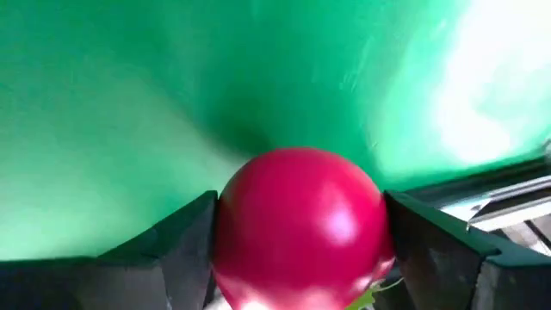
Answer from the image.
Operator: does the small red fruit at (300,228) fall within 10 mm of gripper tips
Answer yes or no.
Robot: no
